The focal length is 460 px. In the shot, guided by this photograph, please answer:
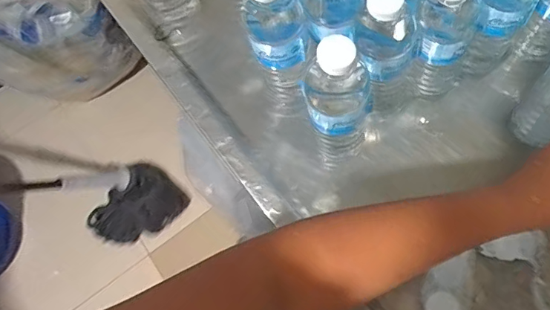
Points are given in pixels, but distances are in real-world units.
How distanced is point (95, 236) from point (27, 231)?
0.18 m

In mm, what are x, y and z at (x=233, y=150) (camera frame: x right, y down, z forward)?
(-45, -7, 552)

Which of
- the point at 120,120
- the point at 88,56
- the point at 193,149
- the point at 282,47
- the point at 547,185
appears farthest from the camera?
the point at 120,120

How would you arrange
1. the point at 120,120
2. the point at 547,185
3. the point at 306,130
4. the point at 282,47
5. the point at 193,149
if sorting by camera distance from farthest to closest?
the point at 120,120 → the point at 193,149 → the point at 306,130 → the point at 282,47 → the point at 547,185

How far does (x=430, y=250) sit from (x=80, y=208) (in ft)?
4.32

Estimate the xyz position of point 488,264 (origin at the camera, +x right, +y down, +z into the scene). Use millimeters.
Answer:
(226, 115, 467)

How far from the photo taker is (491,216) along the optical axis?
358 mm

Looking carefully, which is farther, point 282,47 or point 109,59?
point 109,59

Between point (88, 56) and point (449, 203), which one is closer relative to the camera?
point (449, 203)

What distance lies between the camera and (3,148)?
5.465 feet

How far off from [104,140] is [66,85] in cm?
40.1

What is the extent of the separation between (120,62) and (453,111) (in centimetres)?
117.0

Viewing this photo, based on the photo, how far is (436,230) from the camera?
358 mm

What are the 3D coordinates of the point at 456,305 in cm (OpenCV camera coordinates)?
(18.4, 15.1, 45.3)

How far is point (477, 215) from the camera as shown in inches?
14.13

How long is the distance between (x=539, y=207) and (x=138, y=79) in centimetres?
147.7

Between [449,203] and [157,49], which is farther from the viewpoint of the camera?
[157,49]

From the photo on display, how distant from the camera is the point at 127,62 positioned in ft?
4.92

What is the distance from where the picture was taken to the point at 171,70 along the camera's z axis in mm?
589

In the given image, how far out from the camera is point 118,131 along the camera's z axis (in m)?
1.83

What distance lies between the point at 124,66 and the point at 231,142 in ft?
3.49

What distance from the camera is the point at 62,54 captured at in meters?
1.30

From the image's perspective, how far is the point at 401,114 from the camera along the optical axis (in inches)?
21.21
